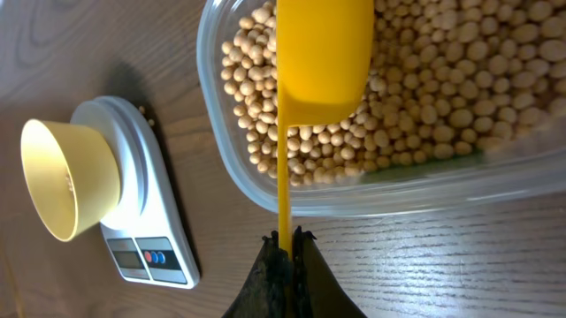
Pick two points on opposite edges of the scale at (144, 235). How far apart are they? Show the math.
Real size ≈ 21.6 cm
Edges: (101, 96), (160, 285)
Size in pixels = √((160 - 101)² + (285 - 96)²) = 198 px
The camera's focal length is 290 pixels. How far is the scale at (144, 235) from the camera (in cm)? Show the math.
Depth = focal length × real size / size in pixels = 290 × 21.6 / 198 = 31.6 cm
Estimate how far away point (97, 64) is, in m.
0.34
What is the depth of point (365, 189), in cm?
11.6
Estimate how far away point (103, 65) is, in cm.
33.5
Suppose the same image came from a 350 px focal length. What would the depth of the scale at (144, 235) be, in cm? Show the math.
Depth = focal length × real size / size in pixels = 350 × 21.6 / 198 = 38.2 cm
